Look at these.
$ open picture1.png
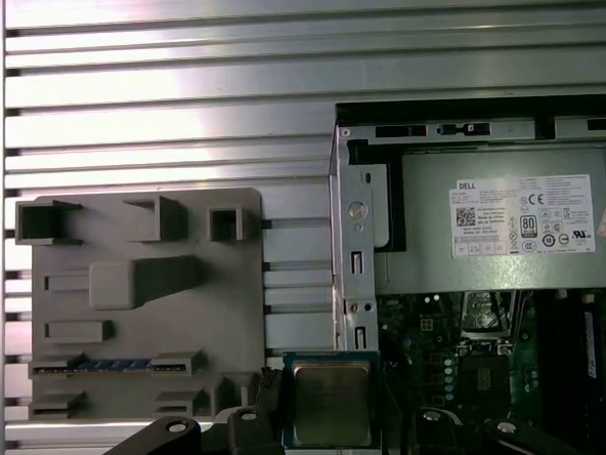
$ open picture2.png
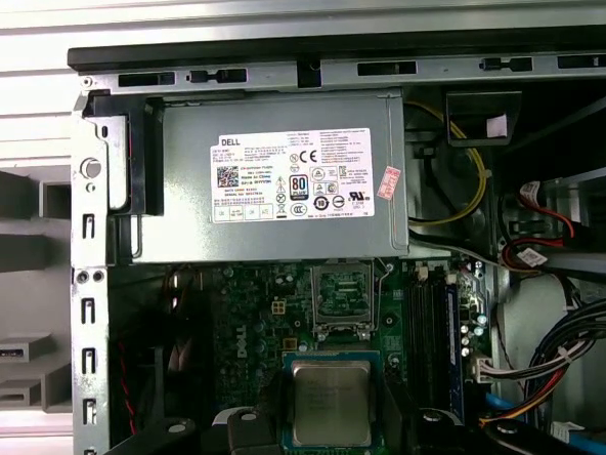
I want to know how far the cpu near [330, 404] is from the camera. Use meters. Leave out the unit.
0.154
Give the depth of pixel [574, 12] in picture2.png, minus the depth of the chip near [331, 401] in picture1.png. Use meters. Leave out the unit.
0.202
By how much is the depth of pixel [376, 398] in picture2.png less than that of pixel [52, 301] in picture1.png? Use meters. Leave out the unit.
0.232
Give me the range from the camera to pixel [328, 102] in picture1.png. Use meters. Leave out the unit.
0.386
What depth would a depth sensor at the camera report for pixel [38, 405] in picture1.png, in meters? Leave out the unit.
0.355
